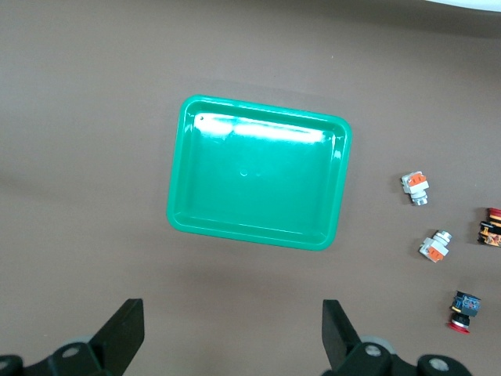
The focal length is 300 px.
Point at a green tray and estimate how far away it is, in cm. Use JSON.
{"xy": [258, 176], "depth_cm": 60.8}
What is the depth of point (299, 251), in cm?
62.2
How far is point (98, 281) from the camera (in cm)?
62.3
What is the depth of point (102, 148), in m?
0.601
